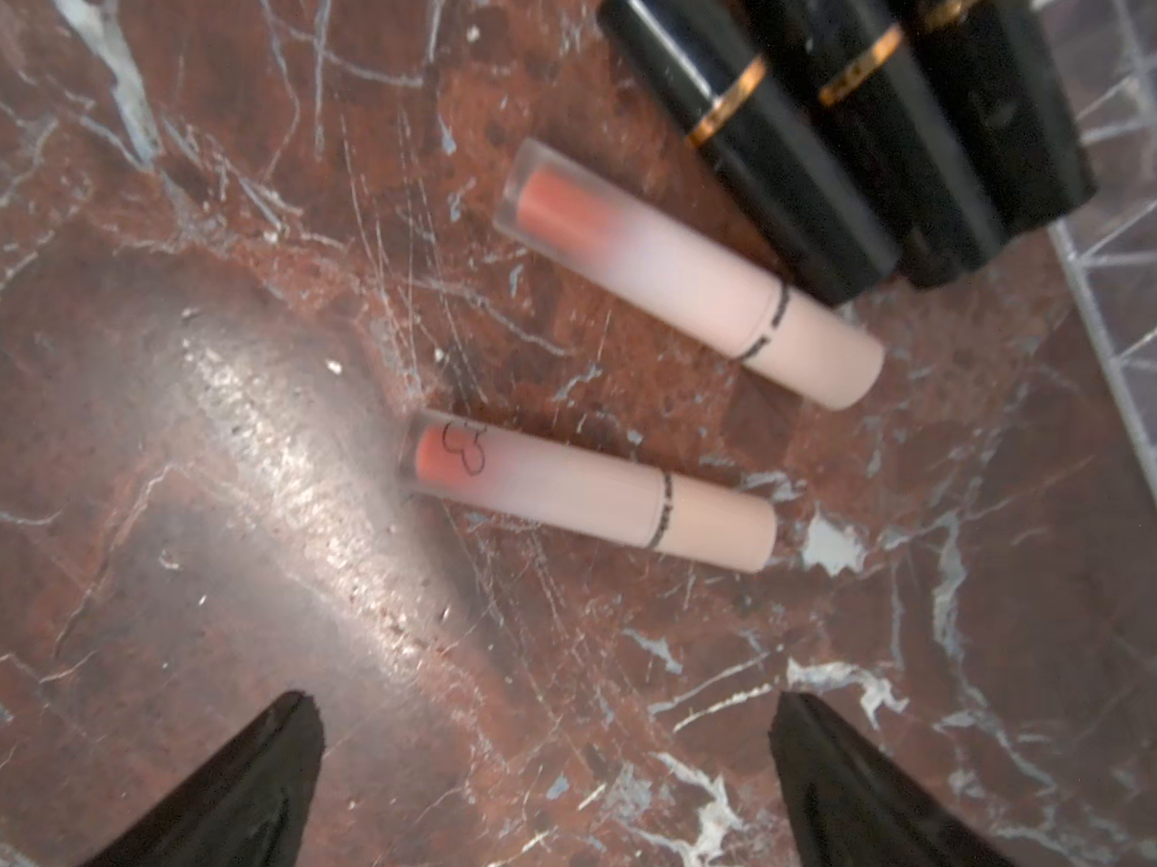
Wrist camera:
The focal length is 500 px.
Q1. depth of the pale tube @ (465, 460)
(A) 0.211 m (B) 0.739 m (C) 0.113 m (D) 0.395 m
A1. (C) 0.113 m

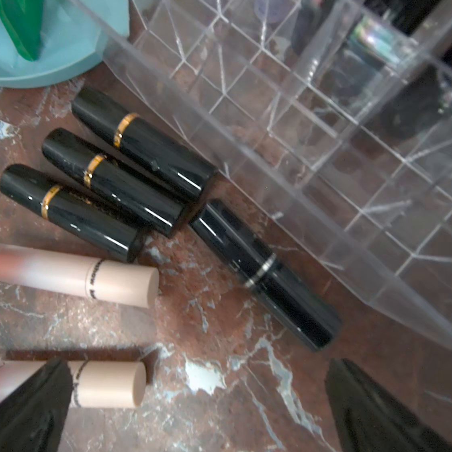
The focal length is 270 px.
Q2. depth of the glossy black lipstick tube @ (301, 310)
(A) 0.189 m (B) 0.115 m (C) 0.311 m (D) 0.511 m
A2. (B) 0.115 m

